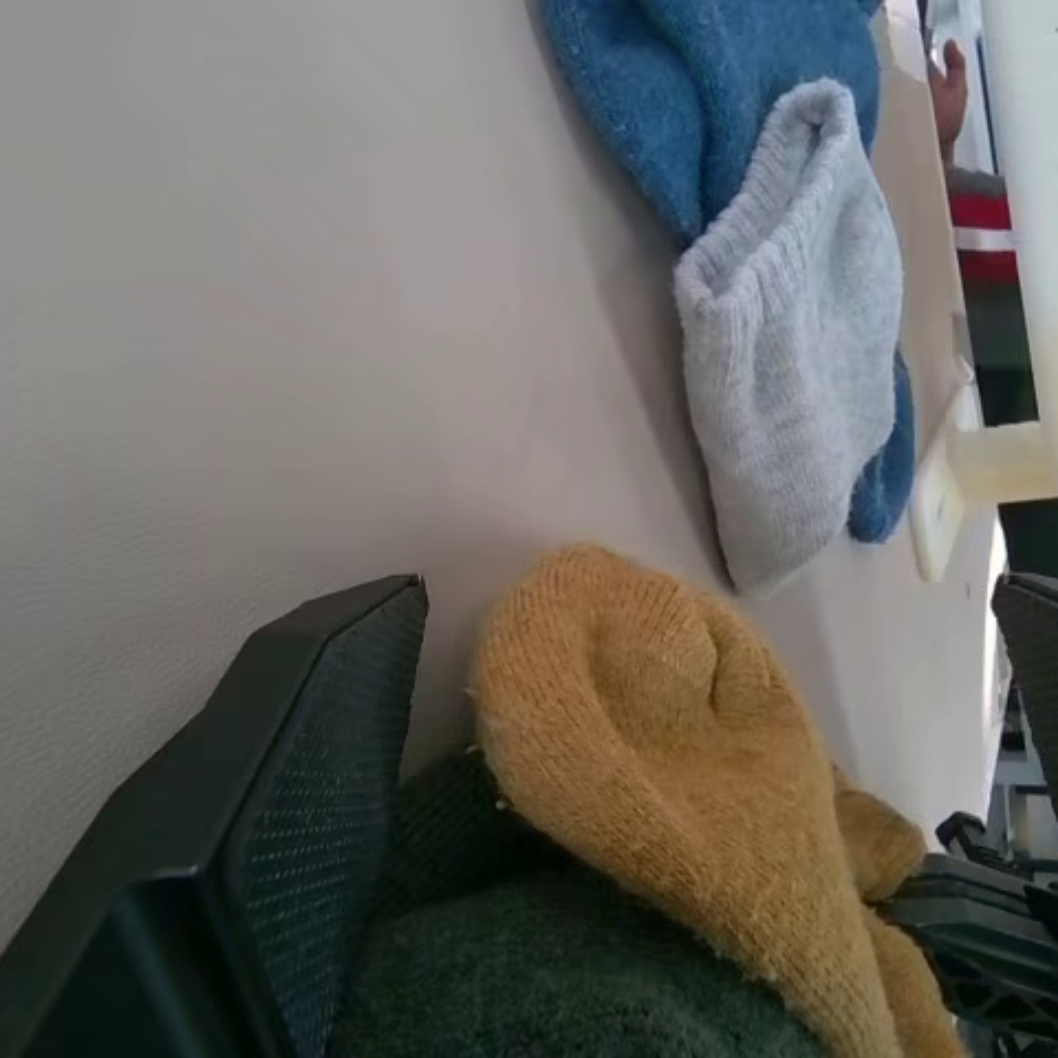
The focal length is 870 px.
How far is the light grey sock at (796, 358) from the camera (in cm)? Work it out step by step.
True size: about 9.3 cm
Endpoints: (772, 111), (816, 554)
Apparent size = sqrt((816 - 772)^2 + (554 - 111)^2) = 445 px
Distance = focal length * true size / apparent size = 870 * 9.3 / 445 = 18.2 cm
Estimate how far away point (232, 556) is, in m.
0.088
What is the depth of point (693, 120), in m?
0.164
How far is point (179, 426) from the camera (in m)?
0.086
